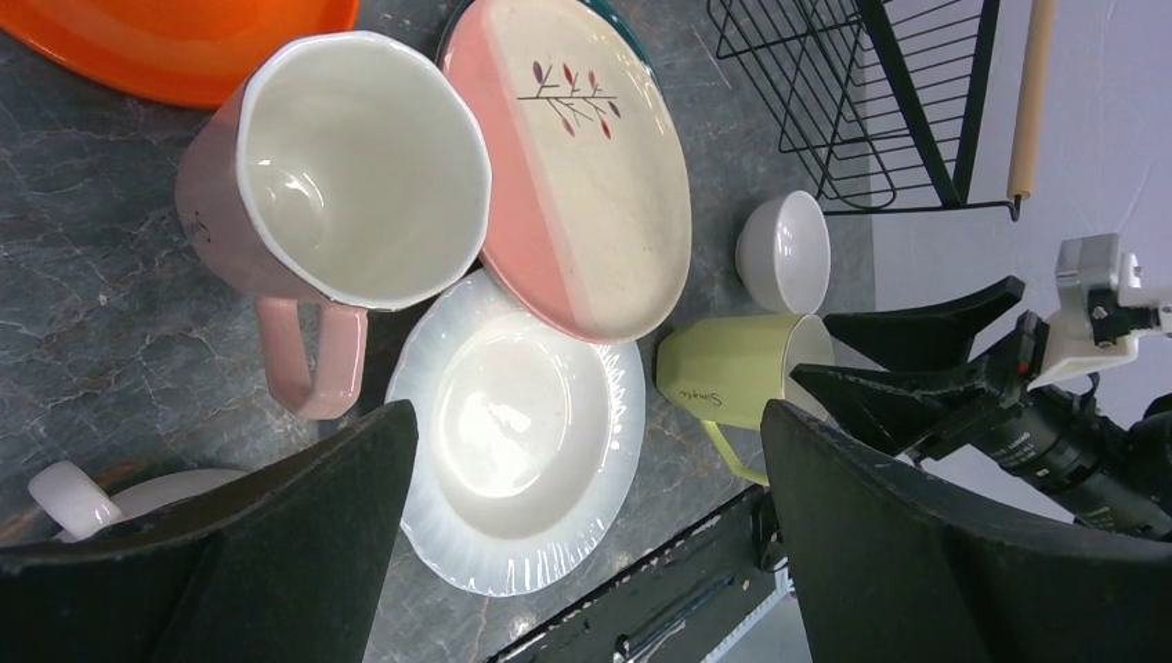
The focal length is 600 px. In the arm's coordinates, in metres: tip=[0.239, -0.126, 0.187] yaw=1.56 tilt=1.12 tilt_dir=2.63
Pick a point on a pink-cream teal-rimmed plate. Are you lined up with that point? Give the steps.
Pink-cream teal-rimmed plate: at (588, 245)
Where the gripper would land if lowered straight down: (317, 381)
Offset right in the image ≈ 0.137 m
Offset up in the image ≈ 0.074 m
Image right, in the arm's axes = (cos(yaw), sin(yaw)) = (cos(1.56), sin(1.56)) = (0.011, 1.000)
Image up, in the arm's axes = (-sin(yaw), cos(yaw)) = (-1.000, 0.011)
Move = offset right * image right + offset up * image up = 0.137 * (0.011, 1.000) + 0.074 * (-1.000, 0.011) = (-0.072, 0.138) m
Target = tip + move = (0.239, -0.126) + (-0.072, 0.138) = (0.167, 0.012) m
Distance to move = sqrt((-0.072)^2 + 0.138^2) = 0.156 m
Lined up (within 0.02 m)? 0.156 >= 0.02, so no
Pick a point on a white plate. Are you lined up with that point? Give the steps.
White plate: at (523, 394)
Where the gripper would land if lowered straight down: (317, 381)
Offset right in the image ≈ 0.115 m
Offset up in the image ≈ -0.012 m
Image right, in the arm's axes = (cos(yaw), sin(yaw)) = (cos(1.56), sin(1.56)) = (0.011, 1.000)
Image up, in the arm's axes = (-sin(yaw), cos(yaw)) = (-1.000, 0.011)
Move = offset right * image right + offset up * image up = 0.115 * (0.011, 1.000) + (-0.012) * (-1.000, 0.011) = (0.013, 0.115) m
Target = tip + move = (0.239, -0.126) + (0.013, 0.115) = (0.252, -0.011) m
Distance to move = sqrt(0.013^2 + 0.115^2) = 0.116 m
Lined up (within 0.02 m)? 0.116 >= 0.02, so no
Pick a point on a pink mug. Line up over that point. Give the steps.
Pink mug: at (335, 183)
Where the gripper would land if lowered straight down: (317, 381)
Offset right in the image ≈ -0.004 m
Offset up in the image ≈ 0.086 m
Image right, in the arm's axes = (cos(yaw), sin(yaw)) = (cos(1.56), sin(1.56)) = (0.011, 1.000)
Image up, in the arm's axes = (-sin(yaw), cos(yaw)) = (-1.000, 0.011)
Move = offset right * image right + offset up * image up = -0.004 * (0.011, 1.000) + 0.086 * (-1.000, 0.011) = (-0.086, -0.003) m
Target = tip + move = (0.239, -0.126) + (-0.086, -0.003) = (0.153, -0.129) m
Distance to move = sqrt((-0.086)^2 + (-0.003)^2) = 0.086 m
Lined up already (within 0.02 m)? 0.086 >= 0.02, so no
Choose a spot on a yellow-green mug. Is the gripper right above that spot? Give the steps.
Yellow-green mug: at (726, 362)
Where the gripper would land if lowered straight down: (317, 381)
Offset right in the image ≈ 0.242 m
Offset up in the image ≈ 0.005 m
Image right, in the arm's axes = (cos(yaw), sin(yaw)) = (cos(1.56), sin(1.56)) = (0.011, 1.000)
Image up, in the arm's axes = (-sin(yaw), cos(yaw)) = (-1.000, 0.011)
Move = offset right * image right + offset up * image up = 0.242 * (0.011, 1.000) + 0.005 * (-1.000, 0.011) = (-0.002, 0.242) m
Target = tip + move = (0.239, -0.126) + (-0.002, 0.242) = (0.237, 0.116) m
Distance to move = sqrt((-0.002)^2 + 0.242^2) = 0.242 m
Lined up (within 0.02 m)? 0.242 >= 0.02, so no
